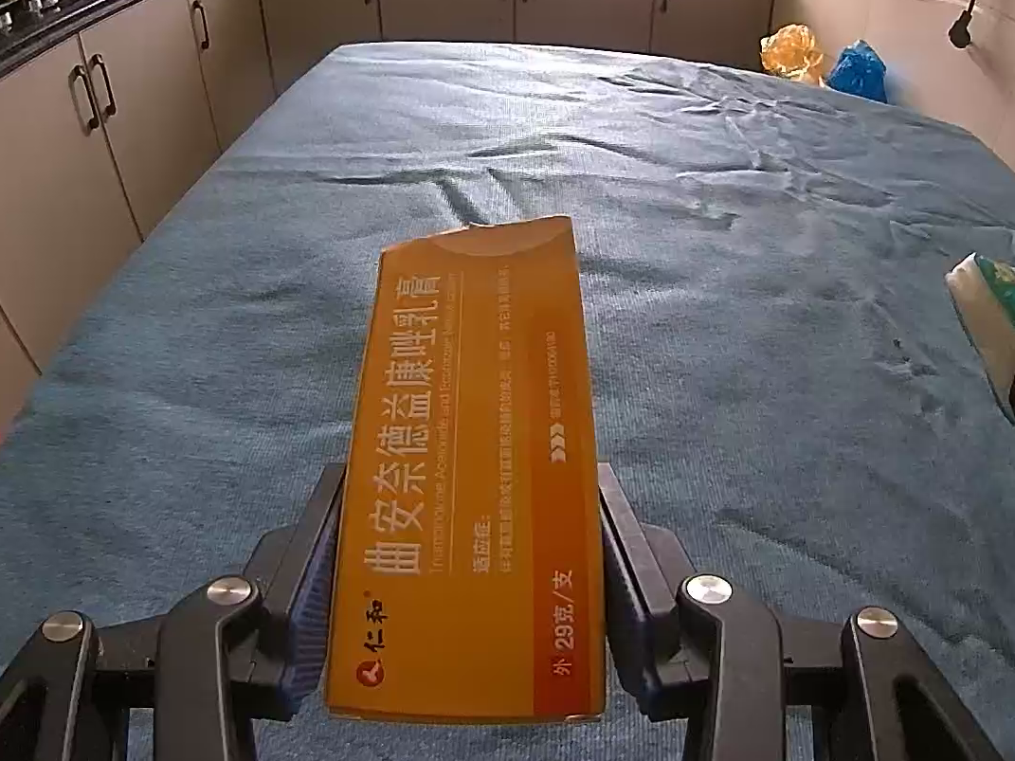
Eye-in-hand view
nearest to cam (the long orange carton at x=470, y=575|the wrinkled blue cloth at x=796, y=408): The long orange carton.
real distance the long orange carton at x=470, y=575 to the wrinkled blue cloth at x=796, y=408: 16.1 centimeters.
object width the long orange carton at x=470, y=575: 4.1 centimeters.
